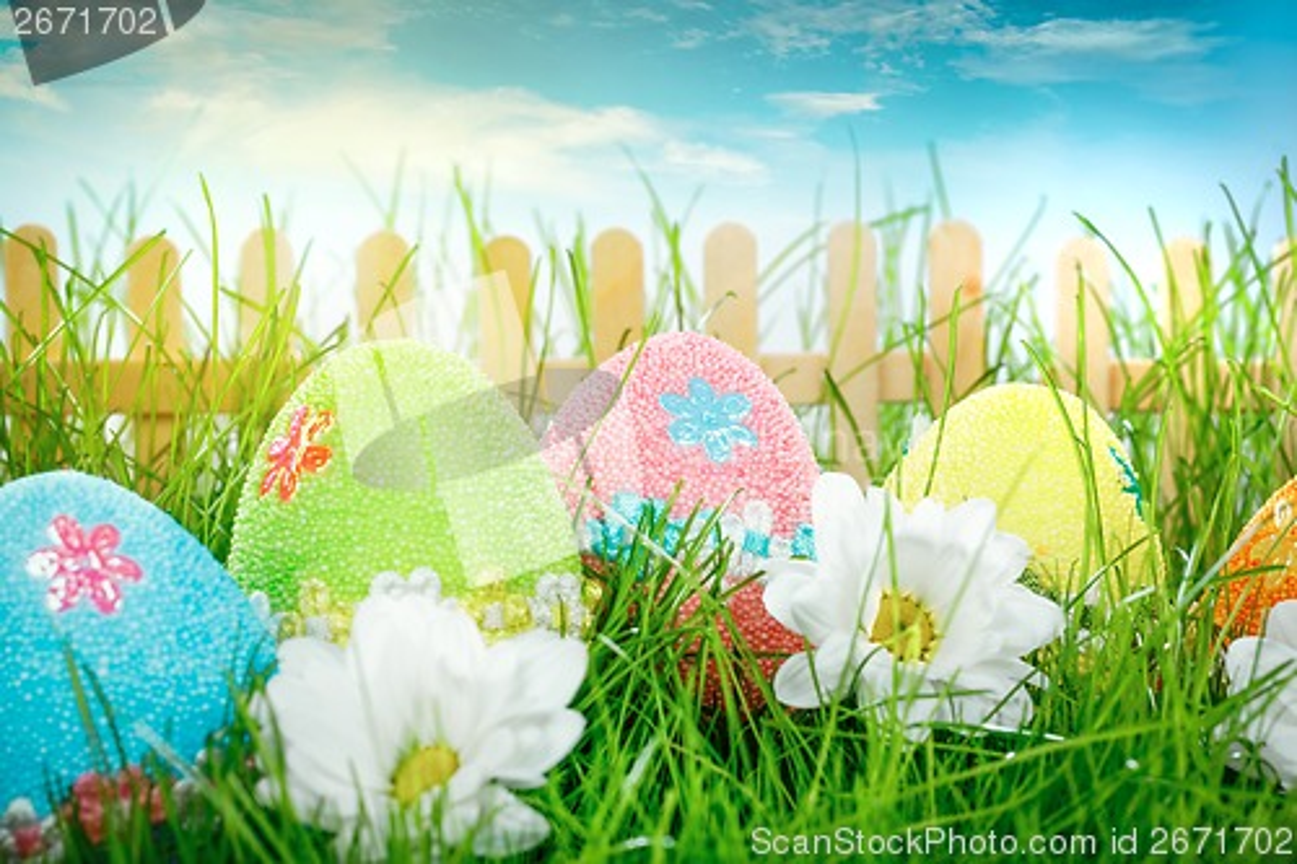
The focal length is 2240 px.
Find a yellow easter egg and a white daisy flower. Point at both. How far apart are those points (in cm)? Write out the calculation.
Yellow easter egg: pixel (1041, 486), depth ≈ 39.4 cm
White daisy flower: pixel (421, 727), depth ≈ 29.1 cm
Offset across the image ≈ 10.3 cm
Depth offset = 39.4 − 29.1 = 10.3 cm
Total distance = √(offset across the image² + depth offset²) = √(10.3² + 10.3²) = 14.6 cm
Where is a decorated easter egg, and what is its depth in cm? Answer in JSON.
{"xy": [691, 468], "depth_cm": 37.1}
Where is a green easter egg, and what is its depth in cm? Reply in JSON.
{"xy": [405, 499], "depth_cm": 33.6}
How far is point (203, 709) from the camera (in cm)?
31.0
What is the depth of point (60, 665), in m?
0.304
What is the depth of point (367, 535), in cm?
33.5
